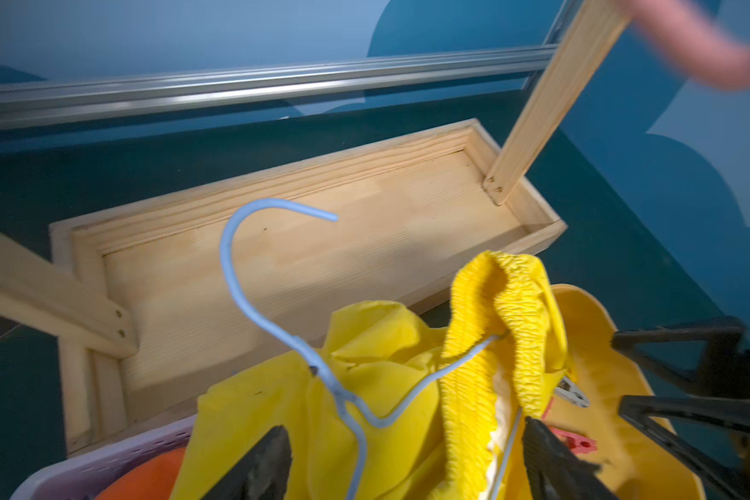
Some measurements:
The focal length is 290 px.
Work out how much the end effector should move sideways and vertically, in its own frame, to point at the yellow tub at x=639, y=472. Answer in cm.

25.9 centimetres to the right, 24.3 centimetres down

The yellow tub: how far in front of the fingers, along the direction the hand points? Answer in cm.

12.2 centimetres

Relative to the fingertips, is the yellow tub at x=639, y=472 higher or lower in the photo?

lower

